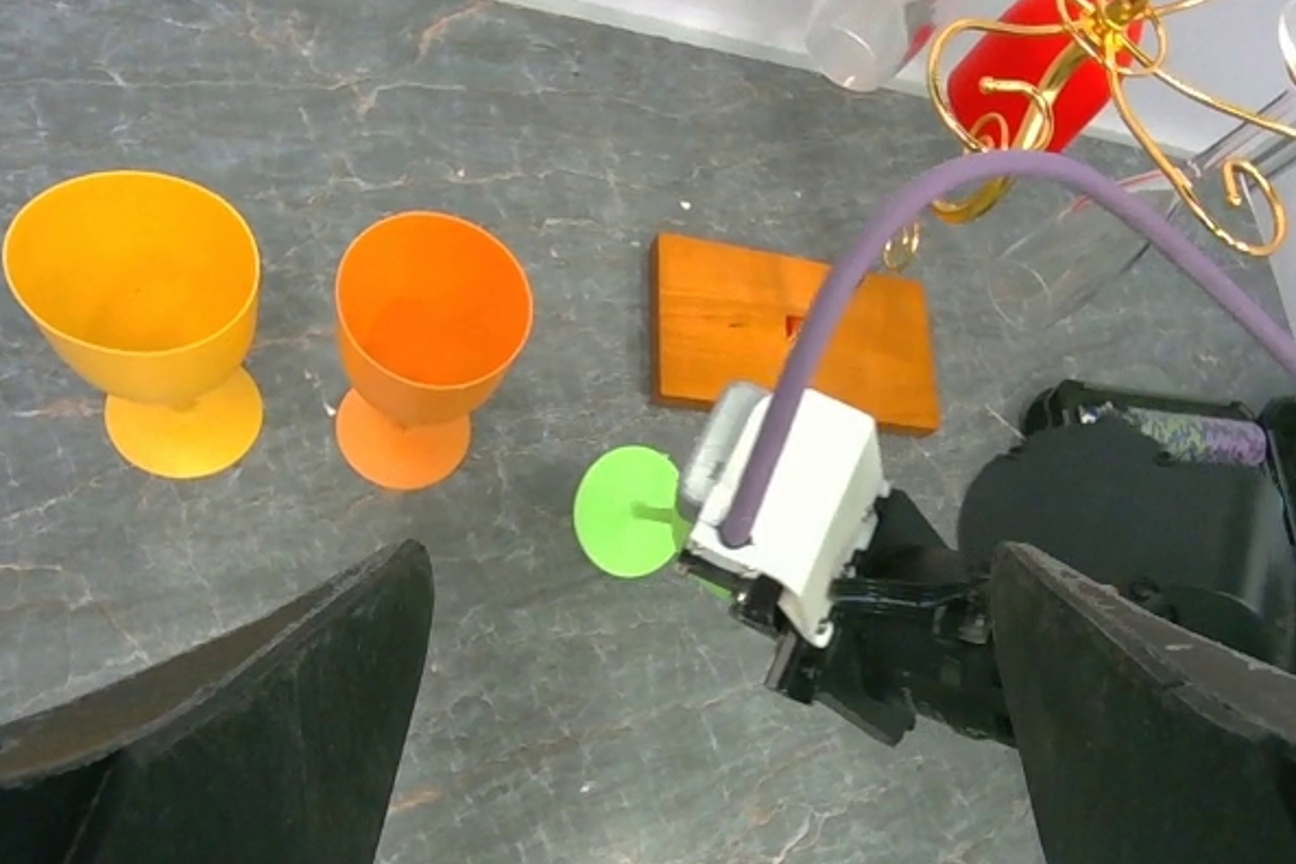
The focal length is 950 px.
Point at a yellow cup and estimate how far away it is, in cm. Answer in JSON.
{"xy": [132, 247], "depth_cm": 40.1}
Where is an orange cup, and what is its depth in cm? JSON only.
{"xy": [433, 293], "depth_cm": 45.5}
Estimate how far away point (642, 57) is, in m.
0.711
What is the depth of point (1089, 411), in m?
0.697
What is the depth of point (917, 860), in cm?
58.5
